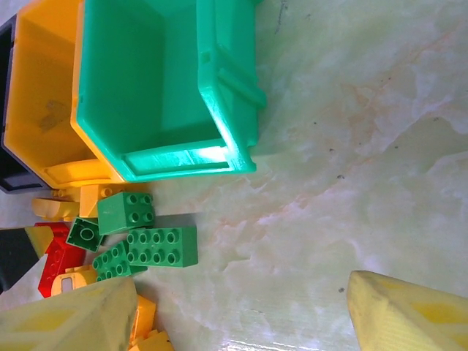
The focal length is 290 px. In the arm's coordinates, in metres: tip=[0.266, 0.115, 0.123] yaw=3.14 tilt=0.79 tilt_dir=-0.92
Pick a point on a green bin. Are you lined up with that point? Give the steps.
Green bin: at (169, 88)
Spot straight below the gripper: (330, 253)
Gap right in the image ≈ -0.136 m
Gap up in the image ≈ 0.151 m
Image right, in the arm's axes = (cos(yaw), sin(yaw)) = (cos(3.14), sin(3.14)) = (-1.000, 0.002)
Image up, in the arm's axes = (-sin(yaw), cos(yaw)) = (-0.002, -1.000)
Move = gap right × image right + gap up × image up = -0.136 × (-1.000, 0.002) + 0.151 × (-0.002, -1.000) = (0.136, -0.151) m
Target = tip + move = (0.266, 0.115) + (0.136, -0.151) = (0.402, -0.036) m
Length of the move = √(0.136² + (-0.151)²) = 0.203 m
Lined up (within 0.02 m)? 0.203 ≥ 0.02, so no
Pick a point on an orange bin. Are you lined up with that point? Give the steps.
Orange bin: at (44, 96)
Spot straight below the gripper: (330, 253)
Gap right in the image ≈ -0.264 m
Gap up in the image ≈ 0.158 m
Image right, in the arm's axes = (cos(yaw), sin(yaw)) = (cos(3.14), sin(3.14)) = (-1.000, 0.002)
Image up, in the arm's axes = (-sin(yaw), cos(yaw)) = (-0.002, -1.000)
Move = gap right × image right + gap up × image up = -0.264 × (-1.000, 0.002) + 0.158 × (-0.002, -1.000) = (0.264, -0.159) m
Target = tip + move = (0.266, 0.115) + (0.264, -0.159) = (0.530, -0.044) m
Length of the move = √(0.264² + (-0.159)²) = 0.308 m
Lined up (within 0.02 m)? 0.308 ≥ 0.02, so no
